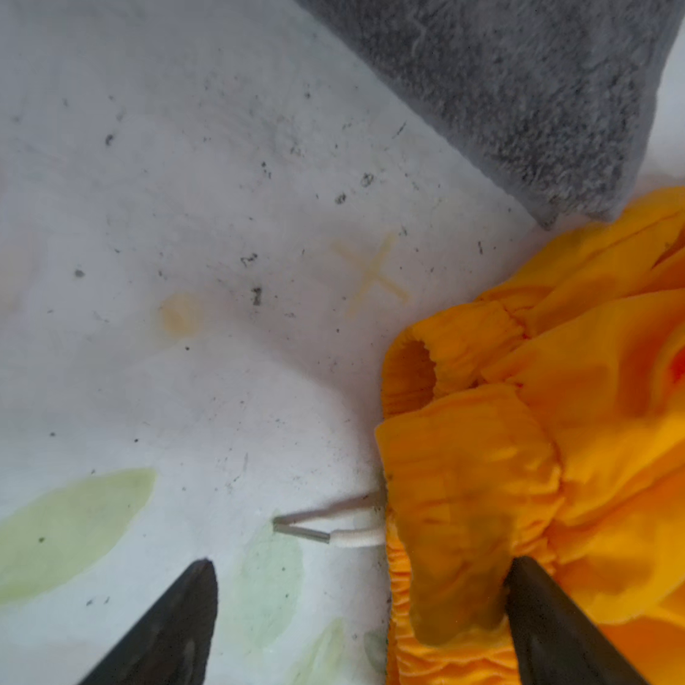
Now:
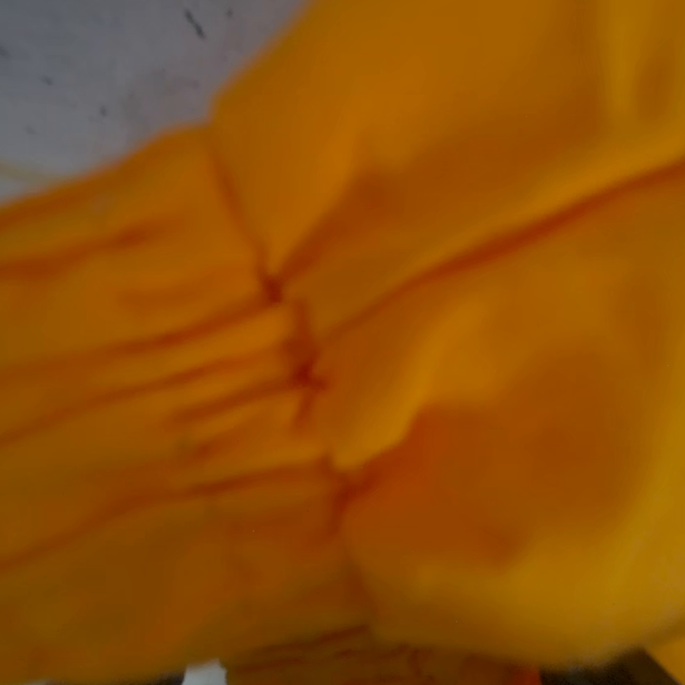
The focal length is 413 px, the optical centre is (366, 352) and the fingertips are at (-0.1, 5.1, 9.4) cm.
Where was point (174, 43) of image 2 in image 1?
[469, 252]
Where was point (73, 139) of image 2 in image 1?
[415, 277]
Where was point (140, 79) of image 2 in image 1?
[450, 262]
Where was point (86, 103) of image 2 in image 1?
[427, 264]
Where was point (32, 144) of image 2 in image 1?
[399, 274]
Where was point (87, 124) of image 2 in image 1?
[424, 273]
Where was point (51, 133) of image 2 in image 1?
[408, 272]
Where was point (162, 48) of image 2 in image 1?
[464, 252]
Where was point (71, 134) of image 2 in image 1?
[415, 275]
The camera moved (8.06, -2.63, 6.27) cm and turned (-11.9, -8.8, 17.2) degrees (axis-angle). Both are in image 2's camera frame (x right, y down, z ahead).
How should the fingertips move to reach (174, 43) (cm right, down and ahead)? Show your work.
Match in image 1: (469, 252)
Lens distortion: small
Corrected for the turn = (469, 252) rotated by (11.9, 8.8, -17.2) degrees = (497, 107)
Parallax in x = 497 − 174 = 323 px
Pixels from centre = 497 − 366 = 131 px
Depth = (focal length × move right − pixels from centre × move ahead) ÷ parallax = (413 × 8.06 − 131 × 6.27) ÷ 323 = (3328.78 − 821.37) ÷ 323 = 2507.41 ÷ 323 = 7.8 cm
Right of the camera ≈ -3.6 cm
Down from the camera ≈ -5.4 cm
From the fingertips = (right, down, depth) − fingertips = (-3.6, -5.4, 7.8) − (-0.1, 5.1, 9.4) = (-3.5, -10.5, -1.6) cm
Between the fingers? no
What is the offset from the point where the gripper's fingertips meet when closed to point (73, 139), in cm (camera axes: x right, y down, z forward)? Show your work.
Match in image 1: (415, 277)
Lens distortion: small
Corrected for the turn = (415, 277) rotated by (11.9, 8.8, -17.2) degrees = (445, 159)
Parallax in x = 445 − 73 = 372 px
Pixels from centre = 445 − 366 = 79 px
Depth = (focal length × move right − pixels from centre × move ahead) ÷ parallax = (413 × 8.06 − 79 × 6.27) ÷ 372 = (3328.78 − 495.33) ÷ 372 = 2833.45 ÷ 372 = 7.6 cm
Right of the camera ≈ -5.4 cm
Down from the camera ≈ -3.7 cm
From the fingertips = (right, down, depth) − fingertips = (-5.4, -3.7, 7.6) − (-0.1, 5.1, 9.4) = (-5.3, -8.8, -1.8) cm
Between the fingers? no
